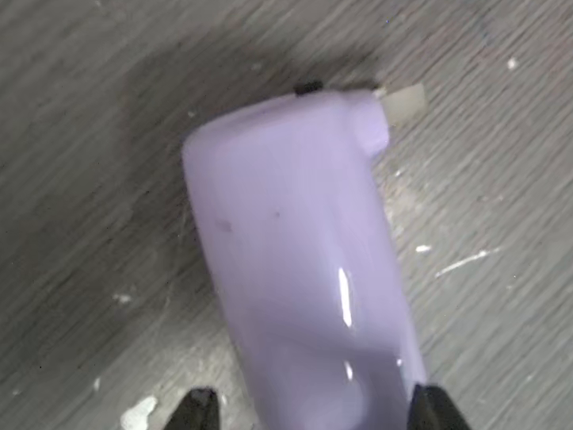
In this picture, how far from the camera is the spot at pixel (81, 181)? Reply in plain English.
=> Somewhere near 0.113 m.
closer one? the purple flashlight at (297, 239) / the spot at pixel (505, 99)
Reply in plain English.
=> The nearer one is the purple flashlight at (297, 239).
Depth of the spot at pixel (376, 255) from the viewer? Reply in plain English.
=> Depth: 0.096 m.
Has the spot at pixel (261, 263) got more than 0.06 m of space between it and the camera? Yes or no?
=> Yes.
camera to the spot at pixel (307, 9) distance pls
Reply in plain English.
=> Close to 0.117 m.
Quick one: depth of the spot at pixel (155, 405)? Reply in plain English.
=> 0.131 m or so.
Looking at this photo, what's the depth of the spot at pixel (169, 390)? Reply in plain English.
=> I'd say 0.131 m.
